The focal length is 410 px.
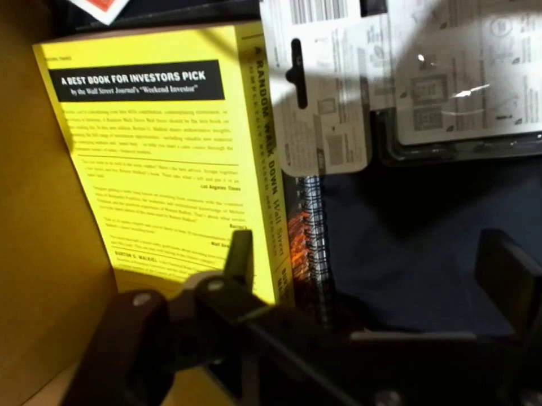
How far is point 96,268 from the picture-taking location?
0.982 ft

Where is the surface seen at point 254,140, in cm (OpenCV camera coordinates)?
(-0.8, -3.3, 21.9)

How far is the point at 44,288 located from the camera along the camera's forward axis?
0.264m

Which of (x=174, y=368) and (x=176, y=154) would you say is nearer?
(x=174, y=368)

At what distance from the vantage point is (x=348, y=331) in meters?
0.275

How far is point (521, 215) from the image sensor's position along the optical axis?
220 millimetres

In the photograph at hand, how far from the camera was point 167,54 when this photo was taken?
212mm

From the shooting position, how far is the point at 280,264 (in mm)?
253

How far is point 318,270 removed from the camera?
0.861 feet

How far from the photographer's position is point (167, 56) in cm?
21.3

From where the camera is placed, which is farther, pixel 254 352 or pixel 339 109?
pixel 339 109

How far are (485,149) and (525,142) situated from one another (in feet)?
0.061

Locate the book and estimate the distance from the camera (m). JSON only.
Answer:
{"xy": [169, 135], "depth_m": 0.235}

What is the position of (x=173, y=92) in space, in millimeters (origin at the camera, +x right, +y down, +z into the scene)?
(-51, -58, 221)

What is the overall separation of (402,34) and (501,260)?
0.389 ft

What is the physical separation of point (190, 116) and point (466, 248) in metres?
0.172

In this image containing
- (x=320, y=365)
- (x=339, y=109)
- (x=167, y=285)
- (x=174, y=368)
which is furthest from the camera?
(x=167, y=285)

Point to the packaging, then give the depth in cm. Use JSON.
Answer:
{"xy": [518, 67], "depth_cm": 18.8}

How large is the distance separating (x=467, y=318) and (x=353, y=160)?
12.3 cm
